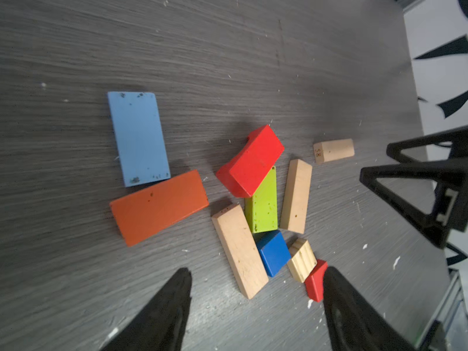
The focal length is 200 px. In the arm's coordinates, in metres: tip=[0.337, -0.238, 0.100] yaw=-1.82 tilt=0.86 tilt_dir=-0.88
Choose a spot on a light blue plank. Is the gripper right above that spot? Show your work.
Light blue plank: at (139, 138)
Where the gripper would land: (195, 249)
Offset right in the image ≈ -0.049 m
Offset up in the image ≈ 0.076 m
Image right, in the arm's axes = (cos(yaw), sin(yaw)) = (cos(-1.82), sin(-1.82)) = (-0.247, -0.969)
Image up, in the arm's axes = (-sin(yaw), cos(yaw)) = (0.969, -0.247)
Move = offset right · image right + offset up · image up = -0.049 · (-0.247, -0.969) + 0.076 · (0.969, -0.247) = (0.086, 0.029) m
Target = tip + move = (0.337, -0.238) + (0.086, 0.029) = (0.423, -0.209) m
Length of the move = √(0.086² + 0.029²) = 0.091 m
Lined up (within 0.02 m)? 0.091 ≥ 0.02, so no
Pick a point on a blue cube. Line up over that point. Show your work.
Blue cube: at (273, 252)
Where the gripper would land: (195, 249)
Offset right in the image ≈ 0.072 m
Offset up in the image ≈ -0.008 m
Image right, in the arm's axes = (cos(yaw), sin(yaw)) = (cos(-1.82), sin(-1.82)) = (-0.247, -0.969)
Image up, in the arm's axes = (-sin(yaw), cos(yaw)) = (0.969, -0.247)
Move = offset right · image right + offset up · image up = 0.072 · (-0.247, -0.969) + (-0.008) · (0.969, -0.247) = (-0.026, -0.068) m
Target = tip + move = (0.337, -0.238) + (-0.026, -0.068) = (0.311, -0.306) m
Length of the move = √((-0.026)² + (-0.068)²) = 0.073 m
Lined up before moving (within 0.02 m)? 0.073 ≥ 0.02, so no
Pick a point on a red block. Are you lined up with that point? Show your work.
Red block: at (251, 161)
Where the gripper would land: (195, 249)
Offset right in the image ≈ 0.034 m
Offset up in the image ≈ 0.069 m
Image right, in the arm's axes = (cos(yaw), sin(yaw)) = (cos(-1.82), sin(-1.82)) = (-0.247, -0.969)
Image up, in the arm's axes = (-sin(yaw), cos(yaw)) = (0.969, -0.247)
Move = offset right · image right + offset up · image up = 0.034 · (-0.247, -0.969) + 0.069 · (0.969, -0.247) = (0.058, -0.050) m
Target = tip + move = (0.337, -0.238) + (0.058, -0.050) = (0.395, -0.288) m
Length of the move = √(0.058² + (-0.050)²) = 0.077 m
Lined up (within 0.02 m)? 0.077 ≥ 0.02, so no
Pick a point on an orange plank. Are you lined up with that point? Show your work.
Orange plank: at (159, 206)
Where the gripper would land: (195, 249)
Offset right in the image ≈ -0.033 m
Offset up in the image ≈ 0.033 m
Image right, in the arm's axes = (cos(yaw), sin(yaw)) = (cos(-1.82), sin(-1.82)) = (-0.247, -0.969)
Image up, in the arm's axes = (-sin(yaw), cos(yaw)) = (0.969, -0.247)
Move = offset right · image right + offset up · image up = -0.033 · (-0.247, -0.969) + 0.033 · (0.969, -0.247) = (0.040, 0.024) m
Target = tip + move = (0.337, -0.238) + (0.040, 0.024) = (0.377, -0.214) m
Length of the move = √(0.040² + 0.024²) = 0.047 m
Lined up (within 0.02 m)? 0.047 ≥ 0.02, so no
